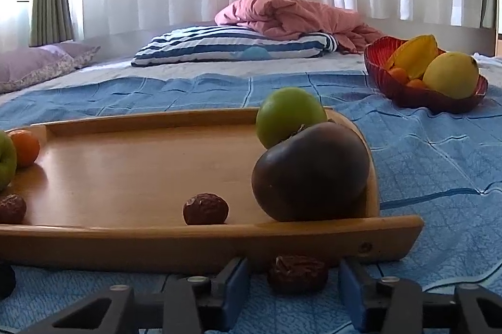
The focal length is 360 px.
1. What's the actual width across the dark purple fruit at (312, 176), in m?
It measures about 0.061 metres.
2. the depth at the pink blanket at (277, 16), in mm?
I'd say 1143 millimetres.
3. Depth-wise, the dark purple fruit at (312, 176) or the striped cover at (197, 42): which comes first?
the dark purple fruit
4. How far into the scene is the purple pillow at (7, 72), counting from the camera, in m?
The purple pillow at (7, 72) sits about 0.997 metres away.
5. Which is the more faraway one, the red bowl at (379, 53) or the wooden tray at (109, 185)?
The more distant is the red bowl.
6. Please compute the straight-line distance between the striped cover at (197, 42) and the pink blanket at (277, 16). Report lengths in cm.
Straight line: 29.1 centimetres.
